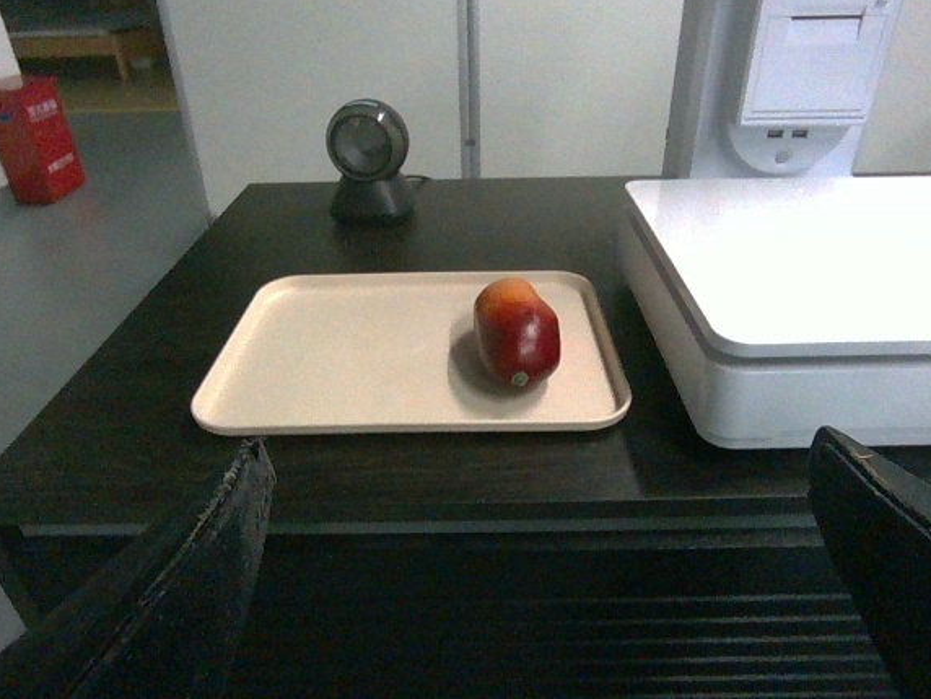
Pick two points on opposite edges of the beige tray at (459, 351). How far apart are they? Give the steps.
Actual size ≈ 29.9 cm
Edges: (219, 355), (615, 349)
Size in the image = sqrt((615 - 219)^2 + (355 - 349)^2) = 396 px
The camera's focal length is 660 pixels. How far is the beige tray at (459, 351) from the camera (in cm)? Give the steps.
Depth = focal length * actual size / size in the image = 660 * 29.9 / 396 = 49.8 cm
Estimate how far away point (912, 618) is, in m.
0.08
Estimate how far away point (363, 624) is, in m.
0.41
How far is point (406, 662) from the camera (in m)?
0.43
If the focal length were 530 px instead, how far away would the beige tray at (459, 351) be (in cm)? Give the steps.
Depth = focal length * actual size / size in the image = 530 * 29.9 / 396 = 40.0 cm
